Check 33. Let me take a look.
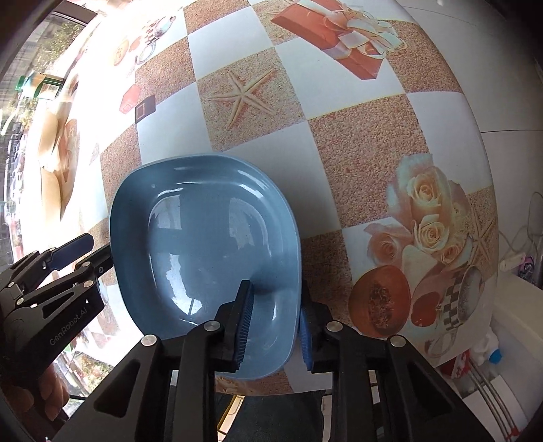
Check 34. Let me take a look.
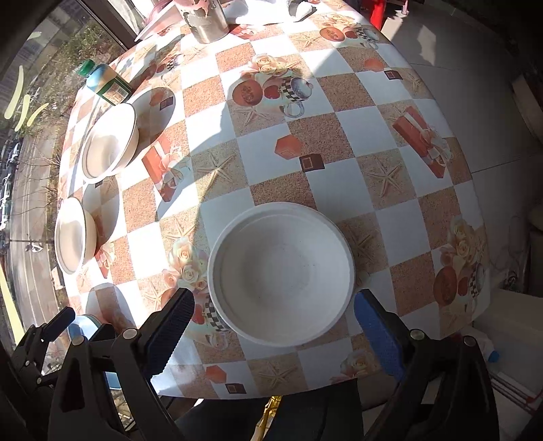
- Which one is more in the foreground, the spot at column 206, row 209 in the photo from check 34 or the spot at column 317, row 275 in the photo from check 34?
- The nearer one is the spot at column 317, row 275 in the photo from check 34.
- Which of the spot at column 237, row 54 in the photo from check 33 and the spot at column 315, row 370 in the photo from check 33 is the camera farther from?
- The more distant is the spot at column 237, row 54 in the photo from check 33.
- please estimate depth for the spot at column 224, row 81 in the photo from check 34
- Somewhere near 24.5 centimetres.
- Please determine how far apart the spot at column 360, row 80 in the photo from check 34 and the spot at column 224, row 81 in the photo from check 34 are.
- It's about 19.9 centimetres.
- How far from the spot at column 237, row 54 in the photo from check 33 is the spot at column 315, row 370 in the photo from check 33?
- roughly 23.8 centimetres
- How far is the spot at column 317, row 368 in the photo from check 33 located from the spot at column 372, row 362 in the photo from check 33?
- Looks like 2.0 centimetres.
